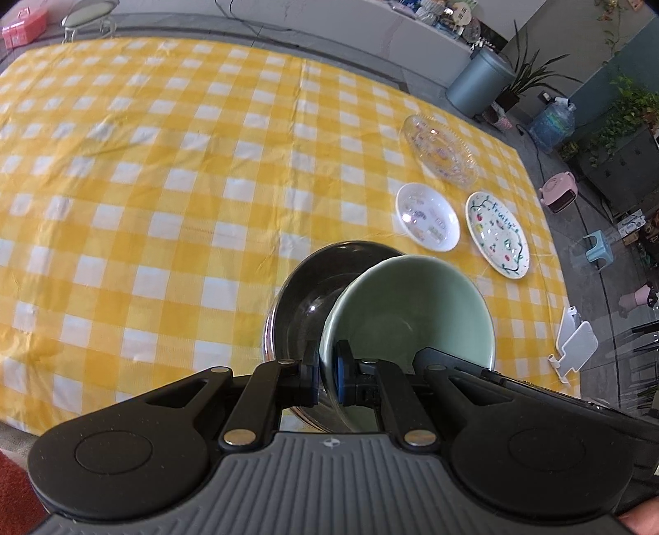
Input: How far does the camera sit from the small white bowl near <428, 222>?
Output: approximately 365 millimeters
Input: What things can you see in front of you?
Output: I can see a checked tablecloth, several bowls and dishes, a white stand, a bin, a large water bottle and some plants.
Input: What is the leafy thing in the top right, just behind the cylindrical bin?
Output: It is a potted plant with long, narrow leaves.
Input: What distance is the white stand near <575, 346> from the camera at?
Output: approximately 359 millimeters
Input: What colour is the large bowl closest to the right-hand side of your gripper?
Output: It is pale green.
